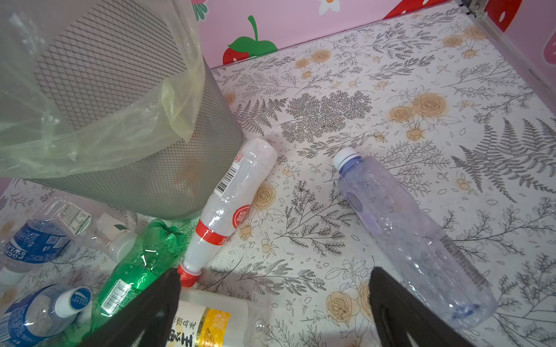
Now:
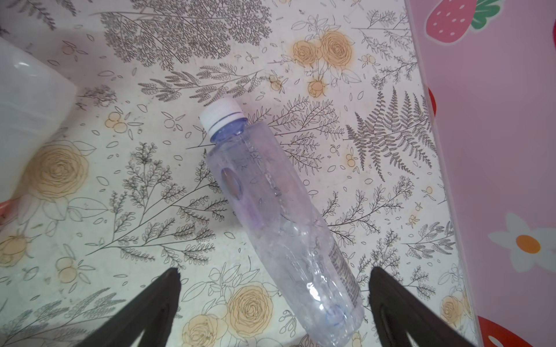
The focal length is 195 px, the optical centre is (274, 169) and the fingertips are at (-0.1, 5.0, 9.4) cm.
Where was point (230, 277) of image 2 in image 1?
[359, 269]
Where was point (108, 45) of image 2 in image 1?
[284, 137]
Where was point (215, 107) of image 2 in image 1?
[341, 153]
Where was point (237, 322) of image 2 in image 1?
[367, 306]
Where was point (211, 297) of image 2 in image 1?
[345, 280]
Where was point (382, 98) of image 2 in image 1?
[491, 129]
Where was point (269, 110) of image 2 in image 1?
[376, 154]
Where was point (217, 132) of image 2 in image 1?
[343, 166]
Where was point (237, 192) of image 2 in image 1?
[358, 207]
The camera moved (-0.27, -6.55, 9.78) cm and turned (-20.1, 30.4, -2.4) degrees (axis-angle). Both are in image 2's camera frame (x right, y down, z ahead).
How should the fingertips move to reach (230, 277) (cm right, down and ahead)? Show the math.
Match in image 1: (359, 269)
Lens distortion: small
Without the rotation = (359, 269) rotated by (20.1, -30.4, 2.4) degrees = (245, 189)
Shift in y = 189 - 277 = -88 px
Pixels from centre = 189 - 169 = 20 px
Depth = (focal length × move down - pixels from centre × move ahead) / shift = (195 × (-6.55) - 20 × 9.78) / (-88) = (-1277.25 - 195.6) / (-88) = -1472.85 / (-88) = 16.7 cm
Right of the camera ≈ -3.8 cm
Down from the camera ≈ 8.6 cm
From the fingertips = (right, down, depth) - fingertips = (-3.8, 8.6, 16.7) - (-0.1, 5.0, 9.4) = (-3.7, 3.6, 7.3) cm
Between the fingers? no
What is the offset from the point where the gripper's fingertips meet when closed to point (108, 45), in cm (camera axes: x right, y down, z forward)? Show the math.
Match in image 1: (284, 137)
Lens distortion: small
Without the rotation = (284, 137) rotated by (20.1, -30.4, 2.4) degrees = (168, 45)
Shift in x = 168 - 108 = 60 px
Pixels from centre = 168 - 274 = -106 px
Depth = (focal length × move right - pixels from centre × move ahead) / shift = (195 × (-0.27) - (-106) × 9.78) / 60 = (-52.65 - (-1036.68)) / 60 = 984.03 / 60 = 16.4 cm
Right of the camera ≈ -14.0 cm
Down from the camera ≈ -9.8 cm
From the fingertips = (right, down, depth) - fingertips = (-14.0, -9.8, 16.4) - (-0.1, 5.0, 9.4) = (-13.9, -14.8, 7.0) cm
Between the fingers? no
